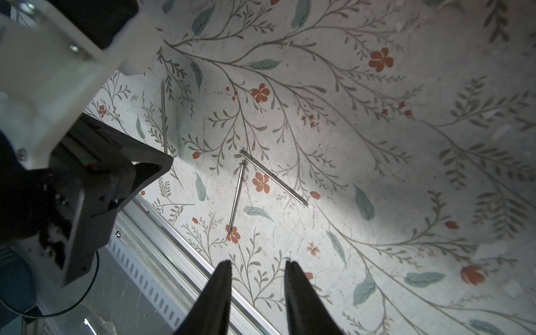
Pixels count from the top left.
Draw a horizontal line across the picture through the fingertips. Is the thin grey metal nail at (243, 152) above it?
Yes.
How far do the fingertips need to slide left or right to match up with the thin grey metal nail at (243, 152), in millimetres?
Approximately 17 mm left.
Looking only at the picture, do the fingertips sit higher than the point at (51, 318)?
Yes.
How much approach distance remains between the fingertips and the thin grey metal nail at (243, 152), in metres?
Approx. 0.099 m.
